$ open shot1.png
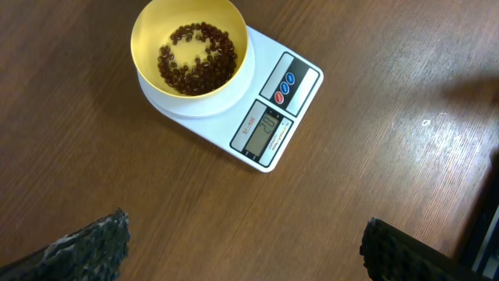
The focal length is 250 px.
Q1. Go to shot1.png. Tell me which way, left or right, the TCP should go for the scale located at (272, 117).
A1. right

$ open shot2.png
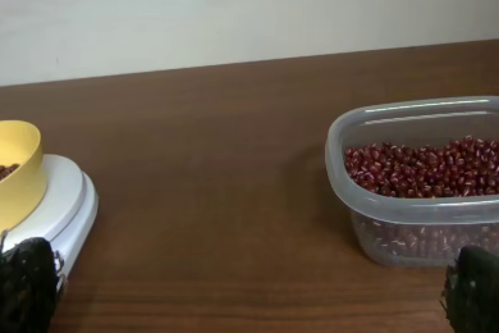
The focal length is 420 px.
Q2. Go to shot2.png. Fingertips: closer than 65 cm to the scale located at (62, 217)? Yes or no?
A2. Yes

